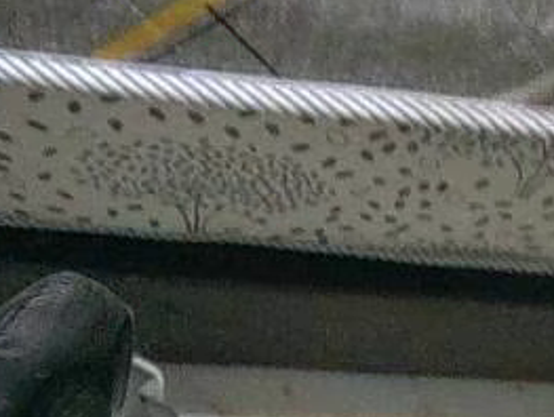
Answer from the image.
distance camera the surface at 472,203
It's roughly 38.3 centimeters from the lens.

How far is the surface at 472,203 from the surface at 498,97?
About 7.5 centimeters apart.

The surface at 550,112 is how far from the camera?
Approximately 32.4 centimeters.

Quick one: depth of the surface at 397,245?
It's about 43.0 centimeters away.

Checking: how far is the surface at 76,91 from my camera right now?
About 32.4 centimeters.

